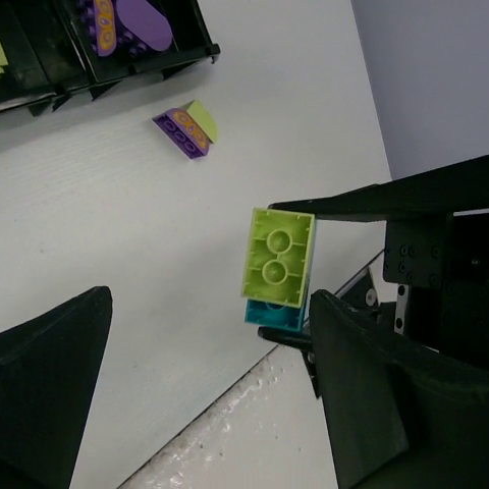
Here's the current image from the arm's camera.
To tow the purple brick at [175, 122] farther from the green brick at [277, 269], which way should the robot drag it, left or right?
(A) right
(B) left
(B) left
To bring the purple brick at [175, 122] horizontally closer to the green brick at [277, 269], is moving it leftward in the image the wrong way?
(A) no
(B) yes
(B) yes
